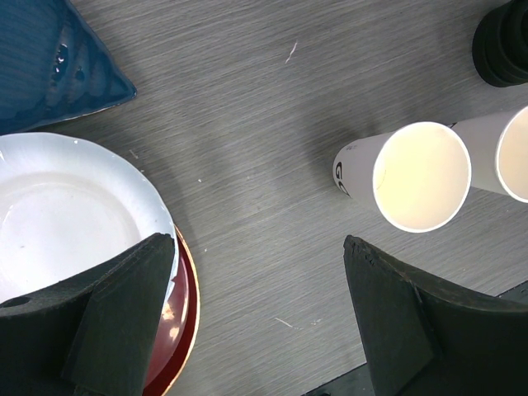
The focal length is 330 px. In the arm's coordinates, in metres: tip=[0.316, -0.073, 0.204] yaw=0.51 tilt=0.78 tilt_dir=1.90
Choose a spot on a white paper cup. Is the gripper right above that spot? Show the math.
White paper cup: at (409, 173)
Going straight down, the gripper lands at: (225, 196)
Error right in the picture ≈ 0.177 m
Error up in the picture ≈ 0.025 m
Picture right, in the arm's axes = (cos(yaw), sin(yaw)) = (cos(0.51), sin(0.51)) = (0.873, 0.488)
Picture up, in the arm's axes = (-sin(yaw), cos(yaw)) = (-0.488, 0.873)
Move = error right × picture right + error up × picture up = 0.177 × (0.873, 0.488) + 0.025 × (-0.488, 0.873) = (0.142, 0.108) m
Target = tip + move = (0.316, -0.073) + (0.142, 0.108) = (0.458, 0.035) m
Distance to move = √(0.142² + 0.108²) = 0.178 m
Lined up (within 0.02 m)? 0.178 ≥ 0.02, so no
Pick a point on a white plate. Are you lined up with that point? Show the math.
White plate: at (77, 205)
Going straight down, the gripper lands at: (225, 196)
Error right in the picture ≈ -0.137 m
Error up in the picture ≈ -0.005 m
Picture right, in the arm's axes = (cos(yaw), sin(yaw)) = (cos(0.51), sin(0.51)) = (0.873, 0.488)
Picture up, in the arm's axes = (-sin(yaw), cos(yaw)) = (-0.488, 0.873)
Move = error right × picture right + error up × picture up = -0.137 × (0.873, 0.488) + (-0.005) × (-0.488, 0.873) = (-0.117, -0.071) m
Target = tip + move = (0.316, -0.073) + (-0.117, -0.071) = (0.199, -0.144) m
Distance to move = √((-0.117)² + (-0.071)²) = 0.137 m
Lined up (within 0.02 m)? 0.137 ≥ 0.02, so no
